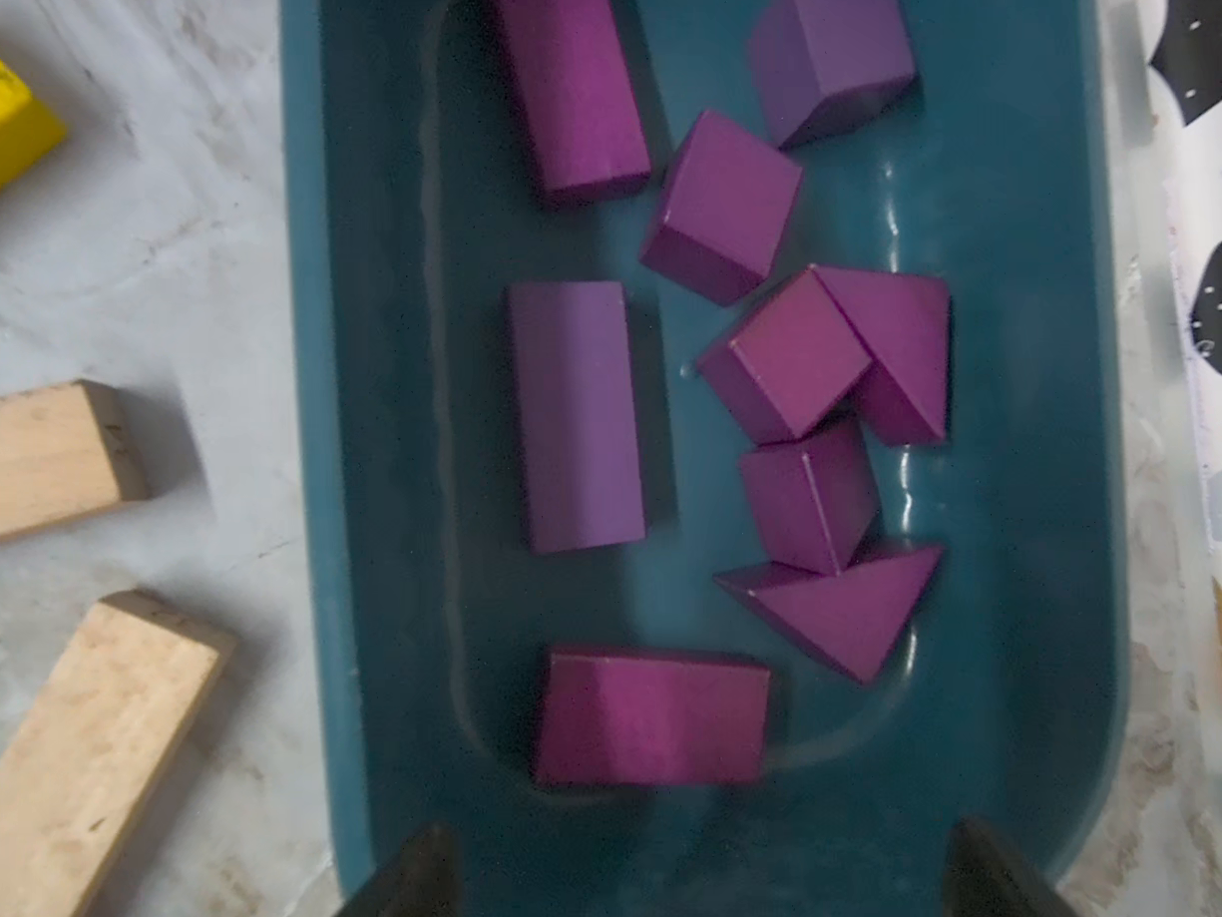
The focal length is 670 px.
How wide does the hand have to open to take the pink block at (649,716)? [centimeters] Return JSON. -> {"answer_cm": 3.2}
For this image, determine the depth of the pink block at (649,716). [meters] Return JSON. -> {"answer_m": 0.167}
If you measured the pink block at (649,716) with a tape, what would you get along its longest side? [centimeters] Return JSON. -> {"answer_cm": 5.7}
